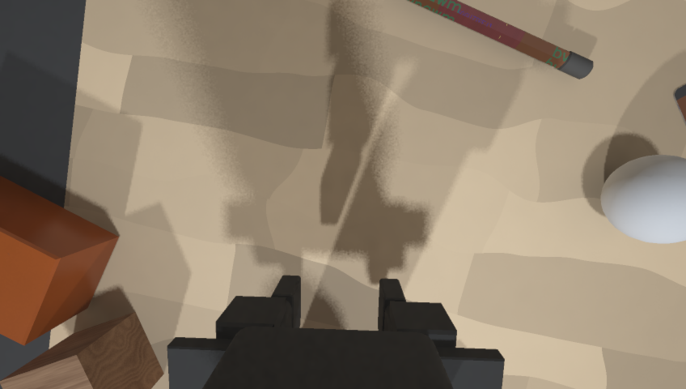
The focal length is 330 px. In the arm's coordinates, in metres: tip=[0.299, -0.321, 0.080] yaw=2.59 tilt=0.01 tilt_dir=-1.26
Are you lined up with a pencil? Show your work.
Pencil: at (510, 36)
Going straight down, the gripper lands at: (341, 279)
Gap right in the image ≈ 0.076 m
Gap up in the image ≈ 0.124 m
Image right, in the arm's axes = (cos(yaw), sin(yaw)) = (cos(2.59), sin(2.59)) = (-0.852, 0.524)
Image up, in the arm's axes = (-sin(yaw), cos(yaw)) = (-0.524, -0.852)
Move = gap right × image right + gap up × image up = 0.076 × (-0.852, 0.524) + 0.124 × (-0.524, -0.852) = (-0.130, -0.066) m
Goal = tip + move = (0.299, -0.321) + (-0.130, -0.066) = (0.169, -0.387) m
Distance to move = √((-0.130)² + (-0.066)²) = 0.146 m
Lined up (within 0.02 m)? 0.146 ≥ 0.02, so no
